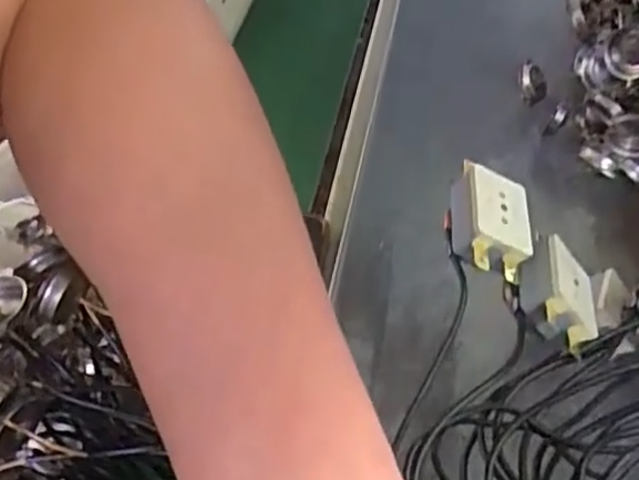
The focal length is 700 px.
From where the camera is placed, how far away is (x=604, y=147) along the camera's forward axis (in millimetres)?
399

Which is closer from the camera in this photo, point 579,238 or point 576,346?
point 576,346

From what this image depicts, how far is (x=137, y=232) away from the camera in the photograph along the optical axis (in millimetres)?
206

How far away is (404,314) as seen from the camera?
0.360 meters

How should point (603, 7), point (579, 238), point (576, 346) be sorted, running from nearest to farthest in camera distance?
point (576, 346) < point (579, 238) < point (603, 7)

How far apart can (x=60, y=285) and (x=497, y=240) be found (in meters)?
0.165

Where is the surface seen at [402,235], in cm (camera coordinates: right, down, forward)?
(4.6, -0.3, 39.2)

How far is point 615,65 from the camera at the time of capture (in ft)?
1.302

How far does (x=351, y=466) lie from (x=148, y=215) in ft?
0.300

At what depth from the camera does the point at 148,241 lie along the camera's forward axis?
0.675ft

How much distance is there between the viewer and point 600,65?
1.335ft

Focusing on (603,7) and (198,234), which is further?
(603,7)

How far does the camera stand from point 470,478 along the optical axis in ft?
0.905

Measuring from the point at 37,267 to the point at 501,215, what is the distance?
0.611 feet

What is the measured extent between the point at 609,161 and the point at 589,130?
0.197 feet

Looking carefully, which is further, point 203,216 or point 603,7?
point 603,7

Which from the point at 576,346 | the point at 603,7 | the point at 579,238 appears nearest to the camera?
the point at 576,346

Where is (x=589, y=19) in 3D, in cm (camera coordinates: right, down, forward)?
(16.7, -13.7, 43.7)

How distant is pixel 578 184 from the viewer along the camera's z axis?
450 mm

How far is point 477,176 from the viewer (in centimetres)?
29.1

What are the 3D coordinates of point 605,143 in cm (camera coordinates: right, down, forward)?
(16.0, -5.4, 39.7)

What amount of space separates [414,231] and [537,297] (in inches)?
5.10

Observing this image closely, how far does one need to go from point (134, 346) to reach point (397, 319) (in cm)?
18.8
